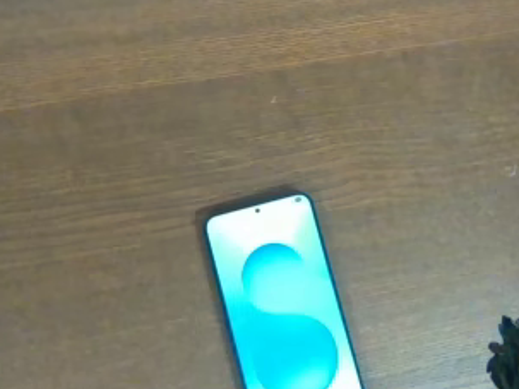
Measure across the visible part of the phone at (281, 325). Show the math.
Physical size ≈ 7.3 cm
Edge pixels: (232, 338), (340, 310)
Size in the image = √((340 − 232)² + (338 − 310)²) = 112 px
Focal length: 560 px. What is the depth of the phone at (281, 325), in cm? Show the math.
Depth = focal length × physical size ÷ size in the image = 560 × 7.3 ÷ 112 = 36.5 cm
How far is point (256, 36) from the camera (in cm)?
40.5
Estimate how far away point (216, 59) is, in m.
0.398
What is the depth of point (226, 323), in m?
0.365
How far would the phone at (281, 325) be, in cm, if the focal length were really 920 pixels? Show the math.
Depth = focal length × physical size ÷ size in the image = 920 × 7.3 ÷ 112 = 60.0 cm
